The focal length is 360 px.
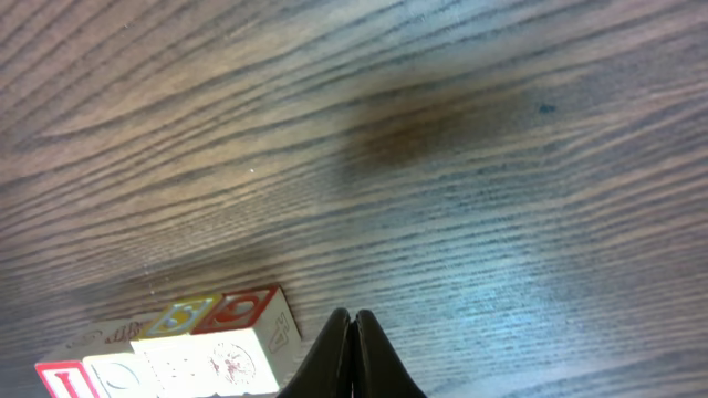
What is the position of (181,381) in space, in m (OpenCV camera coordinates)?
(-0.070, 0.077, 0.148)

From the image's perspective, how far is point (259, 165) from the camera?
0.467 feet

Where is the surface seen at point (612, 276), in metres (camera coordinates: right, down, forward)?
(0.095, 0.029, 0.129)

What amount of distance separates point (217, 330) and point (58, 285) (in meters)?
0.115

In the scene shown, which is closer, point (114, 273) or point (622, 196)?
point (622, 196)

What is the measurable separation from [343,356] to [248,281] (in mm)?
102

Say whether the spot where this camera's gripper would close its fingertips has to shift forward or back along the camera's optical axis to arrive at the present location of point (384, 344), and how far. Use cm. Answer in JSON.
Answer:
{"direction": "back", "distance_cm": 2.3}

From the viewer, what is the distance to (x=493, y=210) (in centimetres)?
13.0

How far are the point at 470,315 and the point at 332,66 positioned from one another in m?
0.110

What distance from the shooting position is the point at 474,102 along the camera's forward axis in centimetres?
11.9

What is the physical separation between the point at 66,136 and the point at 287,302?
0.399 feet

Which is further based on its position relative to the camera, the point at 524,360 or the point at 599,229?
the point at 524,360

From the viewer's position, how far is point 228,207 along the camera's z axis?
151 millimetres

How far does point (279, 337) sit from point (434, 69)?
12.0cm

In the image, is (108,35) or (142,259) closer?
(108,35)

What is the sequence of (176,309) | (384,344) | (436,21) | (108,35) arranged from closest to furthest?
(384,344) → (436,21) → (108,35) → (176,309)

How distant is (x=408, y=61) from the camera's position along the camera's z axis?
0.391 feet

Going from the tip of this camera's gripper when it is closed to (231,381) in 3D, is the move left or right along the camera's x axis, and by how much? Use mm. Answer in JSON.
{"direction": "left", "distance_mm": 47}

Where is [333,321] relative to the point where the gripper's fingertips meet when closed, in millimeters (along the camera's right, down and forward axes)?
(-4, -6, -11)

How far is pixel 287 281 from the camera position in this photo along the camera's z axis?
157 mm

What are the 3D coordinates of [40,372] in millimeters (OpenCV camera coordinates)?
(-145, 81, 166)

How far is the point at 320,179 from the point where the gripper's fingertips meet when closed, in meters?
0.062

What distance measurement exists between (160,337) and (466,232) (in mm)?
128

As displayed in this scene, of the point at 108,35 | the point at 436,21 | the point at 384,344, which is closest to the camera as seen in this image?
the point at 384,344

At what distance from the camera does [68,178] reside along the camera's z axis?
164 millimetres

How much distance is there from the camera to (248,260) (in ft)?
0.518

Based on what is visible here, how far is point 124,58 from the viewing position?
13.9 cm
